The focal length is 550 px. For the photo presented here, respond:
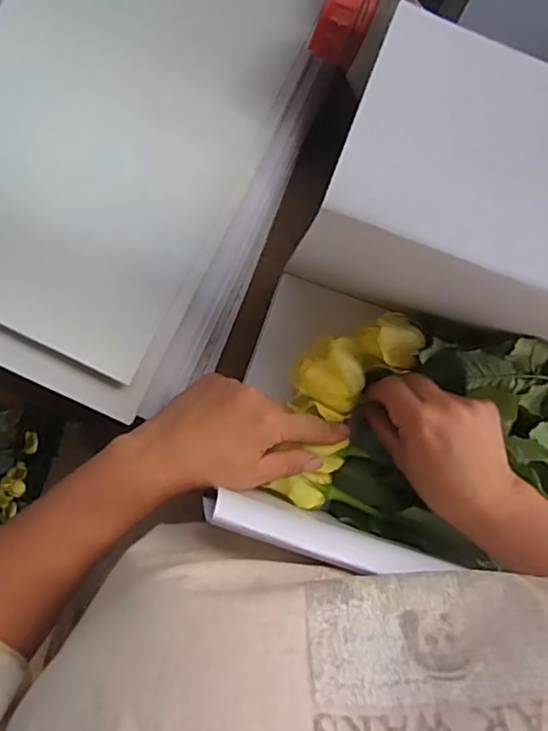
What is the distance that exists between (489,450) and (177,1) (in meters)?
0.392

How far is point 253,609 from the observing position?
0.778ft

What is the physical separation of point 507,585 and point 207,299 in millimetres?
255

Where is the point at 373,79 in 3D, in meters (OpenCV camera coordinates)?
(0.049, -0.146, 0.266)

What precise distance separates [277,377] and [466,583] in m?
0.212

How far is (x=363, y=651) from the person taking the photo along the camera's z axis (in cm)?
24.0

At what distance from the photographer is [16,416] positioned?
48.93 inches

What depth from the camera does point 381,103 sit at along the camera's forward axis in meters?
0.270

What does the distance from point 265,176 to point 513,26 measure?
0.210m

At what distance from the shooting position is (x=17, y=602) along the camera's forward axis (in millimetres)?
292

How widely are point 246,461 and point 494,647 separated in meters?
0.156

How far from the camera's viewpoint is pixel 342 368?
38.8cm

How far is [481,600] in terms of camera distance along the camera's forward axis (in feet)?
0.882

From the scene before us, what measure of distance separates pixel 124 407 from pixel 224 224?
0.497 feet

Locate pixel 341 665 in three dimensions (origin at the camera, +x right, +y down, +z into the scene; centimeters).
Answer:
(2.5, 11.4, 23.2)

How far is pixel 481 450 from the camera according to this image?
1.177 feet

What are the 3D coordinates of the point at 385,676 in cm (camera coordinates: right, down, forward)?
(4.2, 11.9, 23.5)

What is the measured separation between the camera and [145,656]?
8.59 inches
